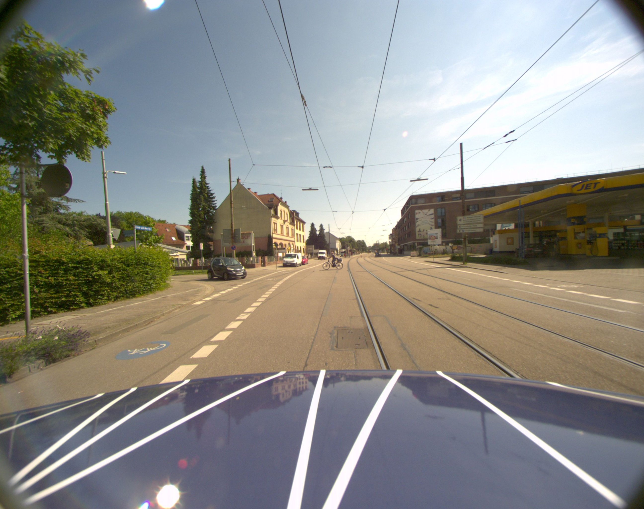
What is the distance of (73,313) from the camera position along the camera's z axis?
6858 millimetres

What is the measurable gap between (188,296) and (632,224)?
4649 cm

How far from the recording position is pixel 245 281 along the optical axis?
48.7 feet

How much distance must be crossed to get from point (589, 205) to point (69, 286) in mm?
35180

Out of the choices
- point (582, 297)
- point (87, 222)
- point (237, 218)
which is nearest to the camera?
point (582, 297)

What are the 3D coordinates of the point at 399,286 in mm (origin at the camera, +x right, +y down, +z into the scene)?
(3567, 1377, 10544)

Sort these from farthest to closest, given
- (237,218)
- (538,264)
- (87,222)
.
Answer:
(87,222)
(237,218)
(538,264)

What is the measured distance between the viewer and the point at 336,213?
22.4 metres

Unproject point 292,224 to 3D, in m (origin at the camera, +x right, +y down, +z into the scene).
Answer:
(-7.72, -8.04, 56.32)

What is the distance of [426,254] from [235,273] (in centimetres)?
4432

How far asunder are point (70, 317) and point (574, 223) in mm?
32581

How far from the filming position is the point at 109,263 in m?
7.99

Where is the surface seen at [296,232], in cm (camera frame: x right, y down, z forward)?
(-705, -653, 6023)

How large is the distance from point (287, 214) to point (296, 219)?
7.37 meters

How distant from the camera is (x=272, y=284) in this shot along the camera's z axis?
509 inches

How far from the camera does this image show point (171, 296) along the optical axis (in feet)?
32.6

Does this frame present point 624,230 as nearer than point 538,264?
No

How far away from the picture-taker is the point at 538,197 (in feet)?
58.0

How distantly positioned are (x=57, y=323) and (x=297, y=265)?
24.8 m

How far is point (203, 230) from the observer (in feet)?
139

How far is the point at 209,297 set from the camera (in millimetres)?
9528

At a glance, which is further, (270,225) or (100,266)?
(270,225)

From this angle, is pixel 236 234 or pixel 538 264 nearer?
pixel 538 264
